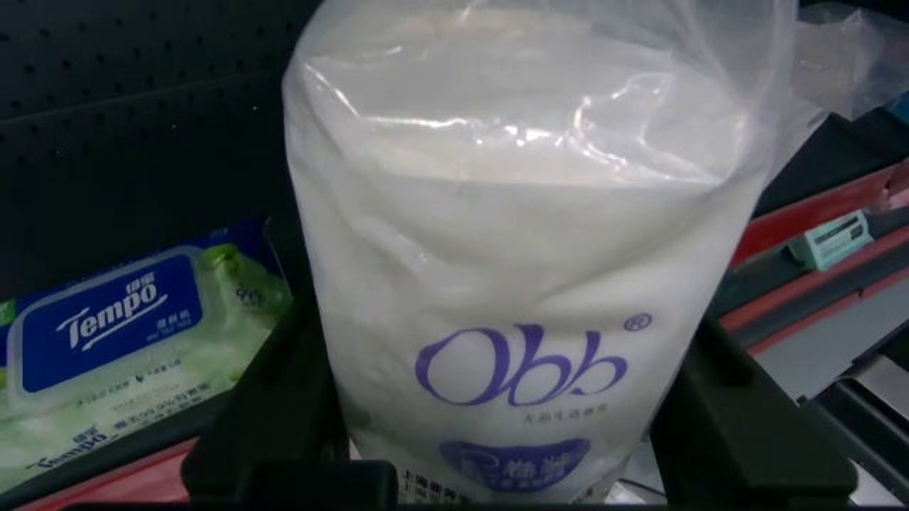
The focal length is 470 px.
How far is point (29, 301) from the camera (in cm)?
28.9
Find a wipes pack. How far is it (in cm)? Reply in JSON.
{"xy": [134, 341], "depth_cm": 27.0}
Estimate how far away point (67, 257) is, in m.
0.371
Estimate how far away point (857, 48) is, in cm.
28.6
